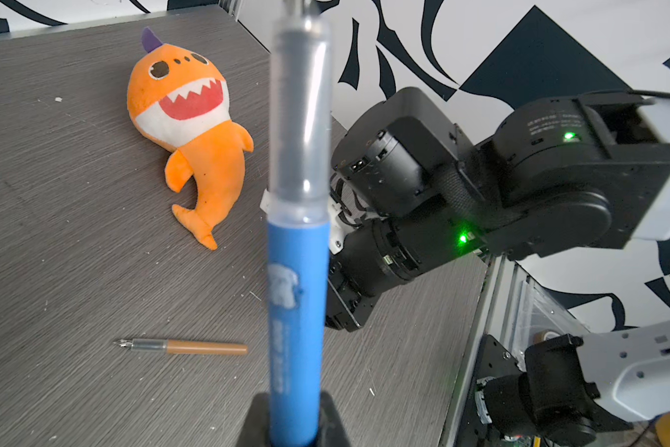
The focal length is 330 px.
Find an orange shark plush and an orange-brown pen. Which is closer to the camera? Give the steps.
Orange shark plush: pixel (177, 92), depth ≈ 36.7 cm
Orange-brown pen: pixel (174, 346), depth ≈ 31.2 cm
Comparison: 31.2 < 36.7
Answer: orange-brown pen
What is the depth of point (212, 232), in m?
0.402
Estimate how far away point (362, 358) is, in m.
0.402
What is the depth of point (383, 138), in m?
0.196
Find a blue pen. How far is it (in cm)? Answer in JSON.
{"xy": [301, 305], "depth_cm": 6.1}
